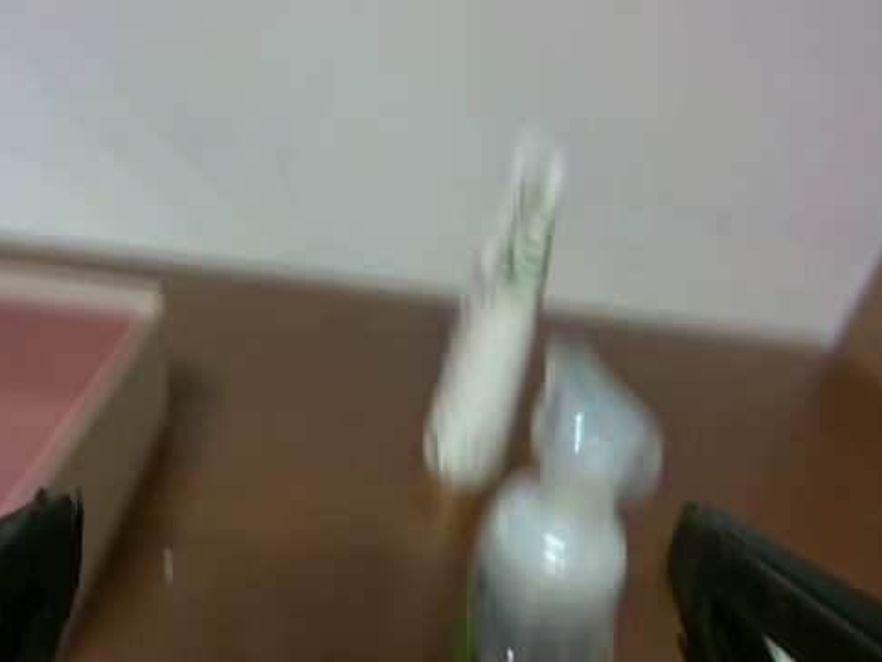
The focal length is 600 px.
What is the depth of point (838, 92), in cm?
54.4
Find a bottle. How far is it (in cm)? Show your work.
Pixel: (552, 550)
Edges: (497, 495), (621, 527)
Apparent span = √((621 − 497)² + (527 − 495)²) = 128 px
Real span ≈ 3.7 cm
Distance = focal length × real span / apparent span = 600 × 3.7 / 128 = 17.3 cm
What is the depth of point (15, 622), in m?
0.08
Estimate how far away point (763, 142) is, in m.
0.56
